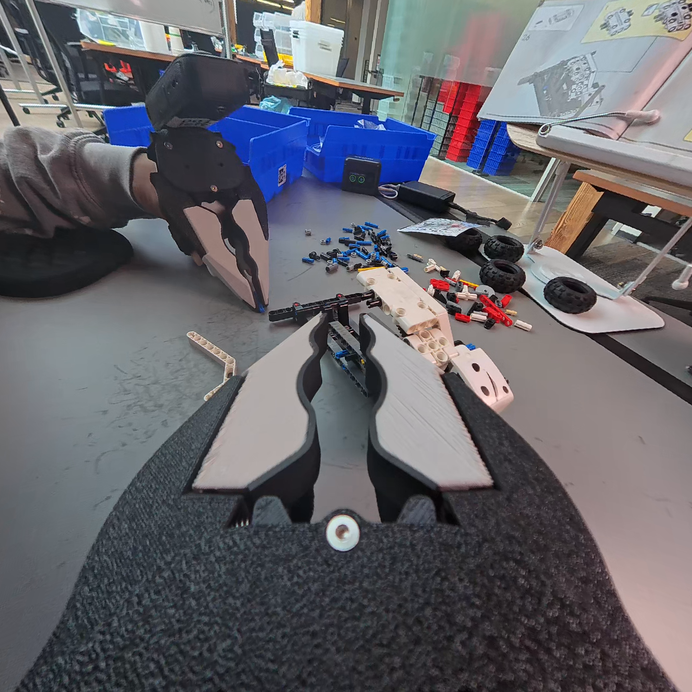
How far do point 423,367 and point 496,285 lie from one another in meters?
0.34

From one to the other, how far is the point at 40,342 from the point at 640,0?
64.3 centimetres

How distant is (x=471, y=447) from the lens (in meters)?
0.07

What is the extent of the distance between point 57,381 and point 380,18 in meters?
7.20

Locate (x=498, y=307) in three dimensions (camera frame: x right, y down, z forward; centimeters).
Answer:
(18.1, -4.6, 34.4)

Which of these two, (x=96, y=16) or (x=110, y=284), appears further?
(x=96, y=16)

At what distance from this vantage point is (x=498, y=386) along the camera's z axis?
0.16 m

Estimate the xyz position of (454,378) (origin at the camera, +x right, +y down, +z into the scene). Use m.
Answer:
(0.035, 0.011, 0.094)

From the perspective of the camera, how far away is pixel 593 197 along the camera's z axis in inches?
77.54

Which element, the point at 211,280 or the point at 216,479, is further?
the point at 211,280

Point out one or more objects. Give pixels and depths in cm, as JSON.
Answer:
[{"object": "half-built model", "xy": [404, 300], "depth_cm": 17.6}, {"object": "blue pin", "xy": [261, 308], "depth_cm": 28.8}, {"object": "open instruction booklet", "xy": [599, 56], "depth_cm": 31.3}, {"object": "grey sleeve", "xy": [56, 176], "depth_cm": 26.1}, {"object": "grey counter", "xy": [93, 374], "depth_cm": 21.5}]

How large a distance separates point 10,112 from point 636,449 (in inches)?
106.93

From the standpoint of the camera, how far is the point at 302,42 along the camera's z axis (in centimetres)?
342.6

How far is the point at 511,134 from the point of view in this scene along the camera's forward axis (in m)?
0.39

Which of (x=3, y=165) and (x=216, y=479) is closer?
(x=216, y=479)

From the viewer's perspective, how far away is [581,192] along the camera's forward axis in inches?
79.69

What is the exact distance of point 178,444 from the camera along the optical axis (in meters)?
0.07

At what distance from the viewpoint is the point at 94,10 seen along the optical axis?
1523mm
